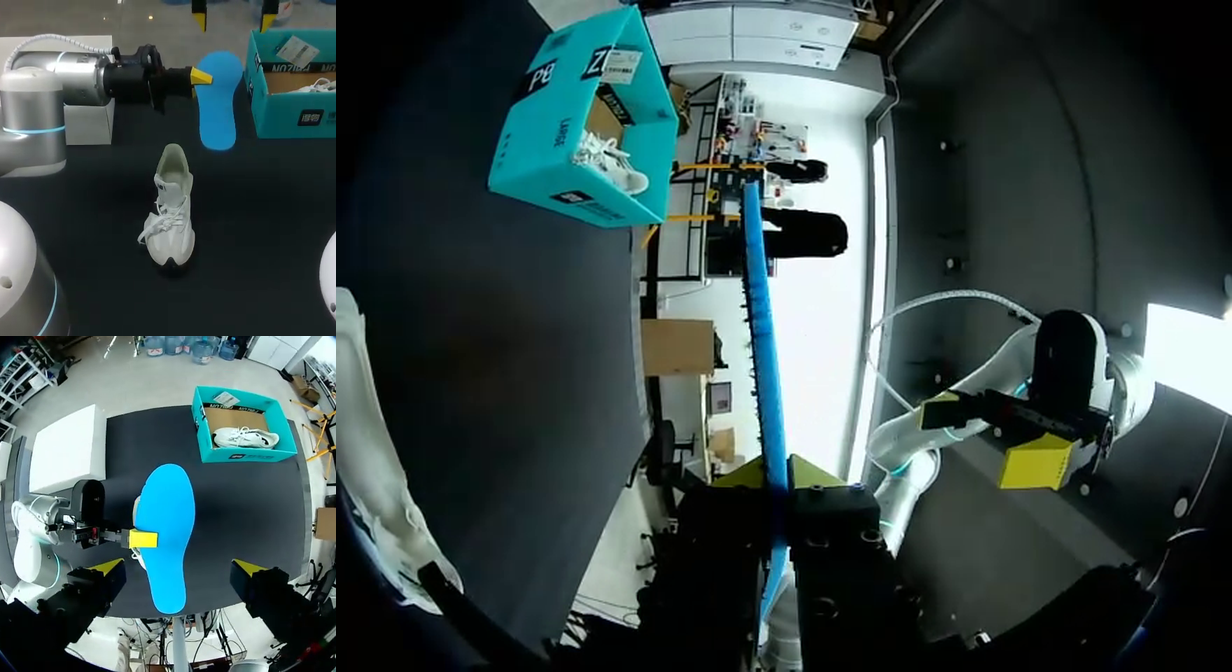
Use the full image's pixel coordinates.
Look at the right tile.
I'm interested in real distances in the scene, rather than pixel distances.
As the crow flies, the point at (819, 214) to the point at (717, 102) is 1.80 metres.
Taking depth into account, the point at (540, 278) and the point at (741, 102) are 3.37 metres apart.
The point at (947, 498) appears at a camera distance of 2.62 metres.
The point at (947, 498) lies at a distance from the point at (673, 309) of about 3.73 metres.
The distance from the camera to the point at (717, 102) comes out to 2.23 metres.
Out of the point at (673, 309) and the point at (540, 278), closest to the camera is the point at (540, 278).
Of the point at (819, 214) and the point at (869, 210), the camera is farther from the point at (869, 210).
